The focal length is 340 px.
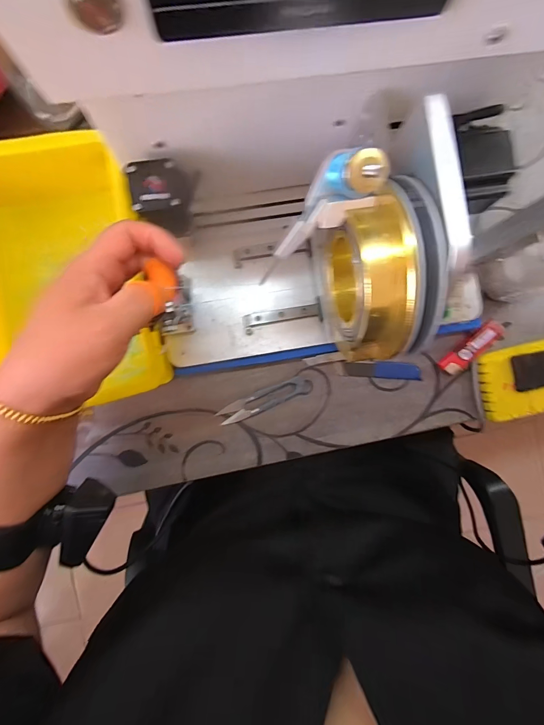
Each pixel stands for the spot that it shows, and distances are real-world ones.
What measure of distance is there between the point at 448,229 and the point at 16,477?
0.304 metres

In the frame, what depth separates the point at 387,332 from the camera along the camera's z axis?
227 mm

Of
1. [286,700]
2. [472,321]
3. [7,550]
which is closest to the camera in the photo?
[286,700]

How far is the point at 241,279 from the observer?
37.0 cm

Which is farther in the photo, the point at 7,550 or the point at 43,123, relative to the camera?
the point at 43,123

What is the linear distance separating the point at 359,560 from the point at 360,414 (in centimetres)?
19.0

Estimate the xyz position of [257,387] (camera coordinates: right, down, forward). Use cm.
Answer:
(-1.6, 2.9, 38.4)

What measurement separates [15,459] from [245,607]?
172 millimetres

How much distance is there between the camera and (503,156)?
0.279 meters

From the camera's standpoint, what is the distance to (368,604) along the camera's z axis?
20.1cm

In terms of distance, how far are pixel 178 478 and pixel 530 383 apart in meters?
0.416

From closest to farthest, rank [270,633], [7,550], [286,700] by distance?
1. [286,700]
2. [270,633]
3. [7,550]

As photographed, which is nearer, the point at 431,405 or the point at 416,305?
the point at 416,305

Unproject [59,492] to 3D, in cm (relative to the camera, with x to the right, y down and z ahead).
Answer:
(-16.7, 10.2, 26.4)

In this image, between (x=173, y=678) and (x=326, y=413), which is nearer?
(x=173, y=678)

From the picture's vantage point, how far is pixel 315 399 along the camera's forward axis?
0.388 meters

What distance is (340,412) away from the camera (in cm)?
39.1

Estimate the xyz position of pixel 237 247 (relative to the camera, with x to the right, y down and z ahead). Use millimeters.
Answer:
(-37, -124, 361)

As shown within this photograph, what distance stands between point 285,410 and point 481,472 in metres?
0.334

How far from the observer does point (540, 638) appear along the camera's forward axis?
0.602ft

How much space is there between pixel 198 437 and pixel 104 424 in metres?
0.105

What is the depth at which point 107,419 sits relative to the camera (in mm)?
376

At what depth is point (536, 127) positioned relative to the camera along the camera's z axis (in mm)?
406
